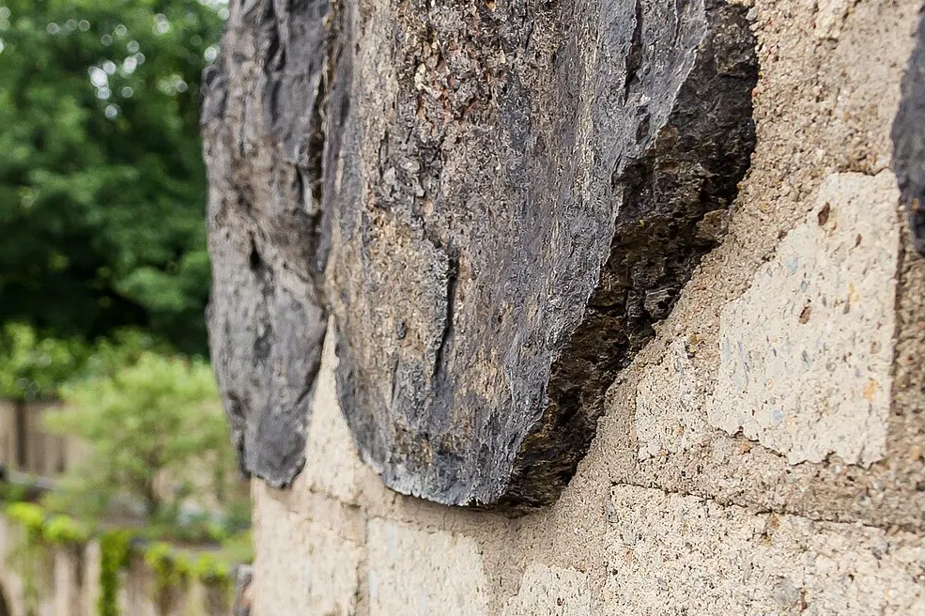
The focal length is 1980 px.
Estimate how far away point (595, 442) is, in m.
1.13
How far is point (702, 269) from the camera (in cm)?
109.8
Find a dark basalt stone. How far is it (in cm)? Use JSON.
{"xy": [268, 170], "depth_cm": 127.4}
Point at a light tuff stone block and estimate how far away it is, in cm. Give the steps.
Position in the image: (817, 330)
Endpoints: (782, 453), (863, 176)
Size in the image = √((863 − 782)² + (453 − 176)²) = 289 px
Physical size ≈ 15.6 cm
Depth = focal length × physical size ÷ size in the image = 1980 × 15.6 ÷ 289 = 106.9 cm
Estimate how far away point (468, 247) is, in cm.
115.3
